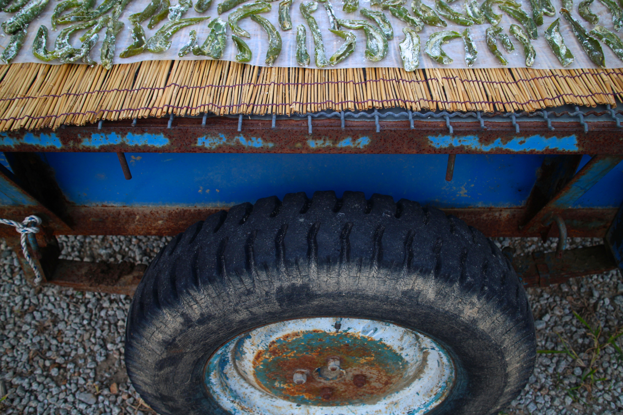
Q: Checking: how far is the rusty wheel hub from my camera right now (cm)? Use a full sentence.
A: The rusty wheel hub lies at roughly 78.8 cm from the camera.
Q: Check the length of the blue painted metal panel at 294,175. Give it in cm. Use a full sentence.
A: The object referred to as the blue painted metal panel at 294,175 is roughly 62.5 cm long.
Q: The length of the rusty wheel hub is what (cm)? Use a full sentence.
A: The object referred to as the rusty wheel hub is roughly 35.7 cm long.
